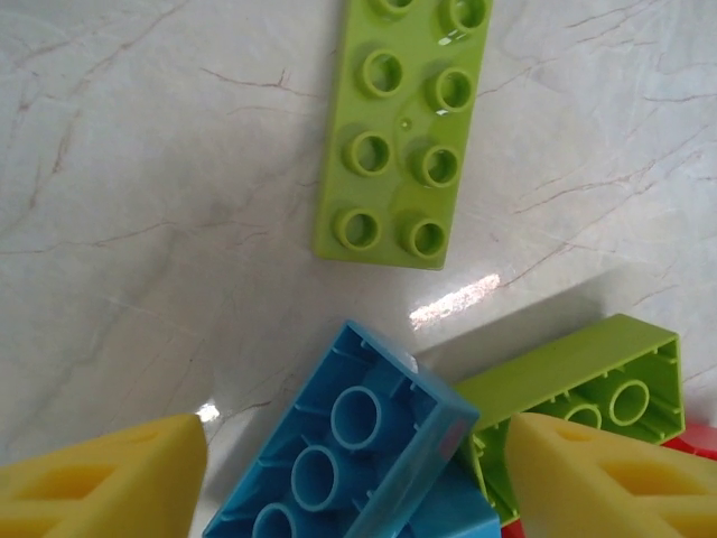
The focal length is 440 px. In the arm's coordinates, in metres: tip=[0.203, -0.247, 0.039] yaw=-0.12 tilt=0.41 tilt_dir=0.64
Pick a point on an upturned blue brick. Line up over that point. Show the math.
Upturned blue brick: pixel (359, 447)
Spot straight below the gripper: (355, 436)
Offset right in the picture ≈ -0.001 m
Offset up in the picture ≈ -0.001 m
Picture right, in the arm's axes = (cos(yaw), sin(yaw)) = (cos(-0.12), sin(-0.12)) = (0.993, -0.120)
Picture up, in the arm's axes = (-sin(yaw), cos(yaw)) = (0.120, 0.993)
Move = offset right · picture right + offset up · picture up = -0.001 · (0.993, -0.120) + (-0.001) · (0.120, 0.993) = (-0.001, -0.001) m
New position = tip + move = (0.203, -0.247) + (-0.001, -0.001) = (0.202, -0.248) m
Length of the move = √((-0.001)² + (-0.001)²) = 0.001 m
Lined up to begin with (within 0.02 m)? 0.001 < 0.02, so yes
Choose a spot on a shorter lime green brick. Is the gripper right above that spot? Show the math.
Shorter lime green brick: pixel (577, 381)
Spot straight below the gripper: (355, 436)
Offset right in the picture ≈ 0.056 m
Offset up in the picture ≈ 0.005 m
Picture right, in the arm's axes = (cos(yaw), sin(yaw)) = (cos(-0.12), sin(-0.12)) = (0.993, -0.120)
Picture up, in the arm's axes = (-sin(yaw), cos(yaw)) = (0.120, 0.993)
Move = offset right · picture right + offset up · picture up = 0.056 · (0.993, -0.120) + 0.005 · (0.120, 0.993) = (0.056, -0.002) m
New position = tip + move = (0.203, -0.247) + (0.056, -0.002) = (0.259, -0.249) m
Length of the move = √(0.056² + (-0.002)²) = 0.056 m
Lined up (within 0.02 m)? 0.056 ≥ 0.02, so no
